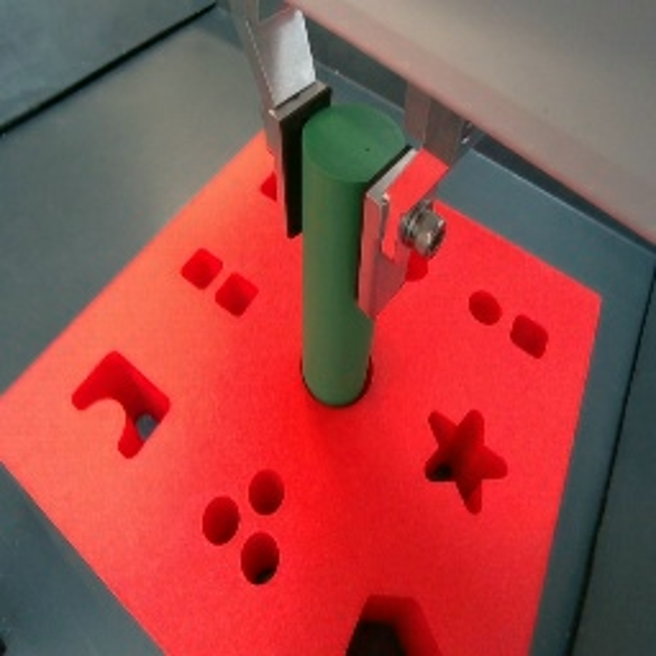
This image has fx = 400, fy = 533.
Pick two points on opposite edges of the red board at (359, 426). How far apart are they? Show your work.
Actual size ≈ 24.9 cm
Edge pixels: (40, 359), (564, 470)
Size in pixels = √((564 - 40)² + (470 - 359)²) = 536 px
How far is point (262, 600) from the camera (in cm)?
15.0
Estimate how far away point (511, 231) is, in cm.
31.9
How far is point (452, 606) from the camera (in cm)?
15.2
